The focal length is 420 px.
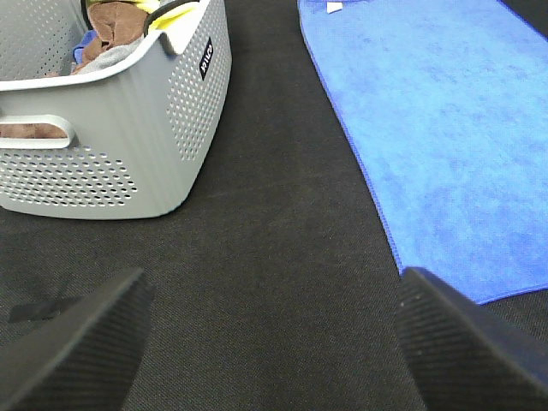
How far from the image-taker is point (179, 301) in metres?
0.39

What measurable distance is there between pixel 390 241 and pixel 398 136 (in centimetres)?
15.3

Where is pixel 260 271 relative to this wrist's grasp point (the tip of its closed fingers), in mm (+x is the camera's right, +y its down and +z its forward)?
(-11, 50, 287)

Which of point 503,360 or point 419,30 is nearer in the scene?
point 503,360

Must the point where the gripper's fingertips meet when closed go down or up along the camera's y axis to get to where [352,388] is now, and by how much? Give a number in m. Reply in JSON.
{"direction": "down", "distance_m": 0.126}

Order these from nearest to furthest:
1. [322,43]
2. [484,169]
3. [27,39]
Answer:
[484,169] → [27,39] → [322,43]

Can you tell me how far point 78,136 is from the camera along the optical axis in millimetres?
362

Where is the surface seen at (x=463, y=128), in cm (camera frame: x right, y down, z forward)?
(23.0, -7.0, 51.3)

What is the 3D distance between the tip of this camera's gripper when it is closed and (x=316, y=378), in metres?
0.25

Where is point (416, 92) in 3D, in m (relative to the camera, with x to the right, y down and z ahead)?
(0.191, -0.126, 0.564)

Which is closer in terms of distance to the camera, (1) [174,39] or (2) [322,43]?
(1) [174,39]

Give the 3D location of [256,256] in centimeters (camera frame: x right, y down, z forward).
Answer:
(-1.6, 6.9, 41.9)

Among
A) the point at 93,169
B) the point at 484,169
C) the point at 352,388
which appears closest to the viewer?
the point at 352,388

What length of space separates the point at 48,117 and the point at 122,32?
317 mm

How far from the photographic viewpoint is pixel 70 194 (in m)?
0.43

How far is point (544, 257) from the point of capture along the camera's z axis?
39.5 centimetres

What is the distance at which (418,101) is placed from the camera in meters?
0.55

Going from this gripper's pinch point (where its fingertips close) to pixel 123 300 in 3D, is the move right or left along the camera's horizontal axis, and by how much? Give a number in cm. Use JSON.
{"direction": "left", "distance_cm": 3.5}

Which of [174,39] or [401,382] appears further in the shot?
[174,39]

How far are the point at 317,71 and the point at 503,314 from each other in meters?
0.40

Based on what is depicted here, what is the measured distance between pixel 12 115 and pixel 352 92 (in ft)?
1.31

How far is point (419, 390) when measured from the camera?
107mm

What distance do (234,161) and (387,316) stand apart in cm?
24.7

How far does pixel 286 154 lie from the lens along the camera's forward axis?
0.51m

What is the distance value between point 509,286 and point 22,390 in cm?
40.6

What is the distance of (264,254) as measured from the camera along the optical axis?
0.42 meters

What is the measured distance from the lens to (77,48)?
62.2cm
